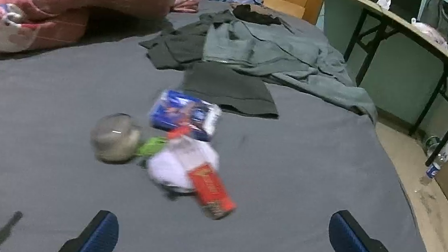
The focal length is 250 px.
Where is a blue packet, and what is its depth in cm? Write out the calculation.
Location: (175, 109)
Edge pixels: (154, 105), (215, 125)
Size in the image = sqrt((215 - 154)^2 + (125 - 105)^2) = 64 px
Physical size: about 7.4 cm
Depth = focal length * physical size / size in the image = 250 * 7.4 / 64 = 28.9 cm
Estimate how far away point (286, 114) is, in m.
0.35
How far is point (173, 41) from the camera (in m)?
0.44
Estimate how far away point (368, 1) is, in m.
0.78
